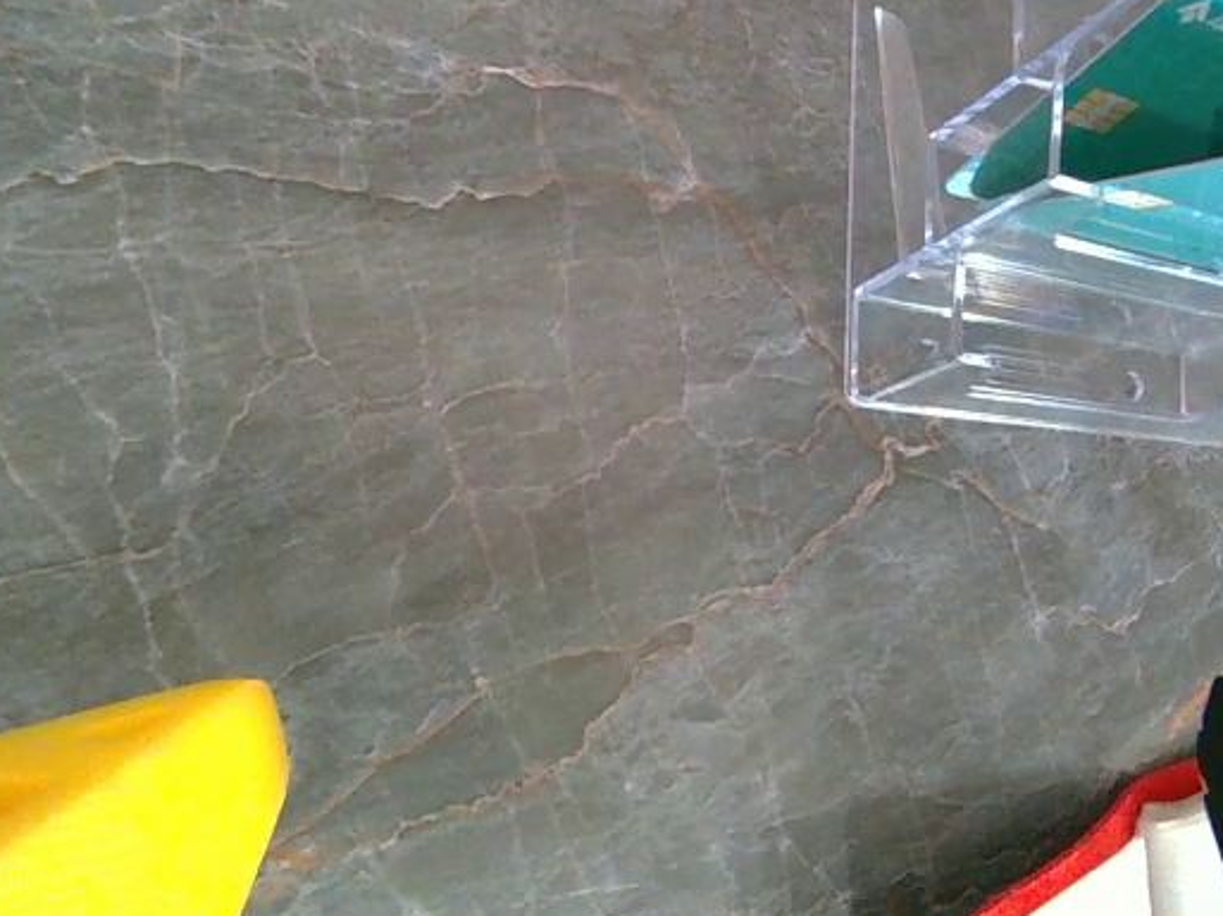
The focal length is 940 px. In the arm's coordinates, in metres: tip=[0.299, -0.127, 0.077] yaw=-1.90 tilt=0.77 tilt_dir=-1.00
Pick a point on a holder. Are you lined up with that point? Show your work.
Holder: at (1021, 332)
Spot straight below the gripper: (527, 640)
Error right in the picture: about 0.109 m
Error up in the picture: about 0.057 m
Picture right, in the arm's axes = (cos(yaw), sin(yaw)) = (cos(-1.90), sin(-1.90)) = (-0.323, -0.946)
Picture up, in the arm's axes = (-sin(yaw), cos(yaw)) = (0.946, -0.323)
Move = error right * picture right + error up * picture up = 0.109 * (-0.323, -0.946) + 0.057 * (0.946, -0.323) = (0.019, -0.122) m
Goal = tip + move = (0.299, -0.127) + (0.019, -0.122) = (0.318, -0.249) m
Distance to move = sqrt(0.019^2 + (-0.122)^2) = 0.123 m
Lined up (within 0.02 m)? 0.123 >= 0.02, so no
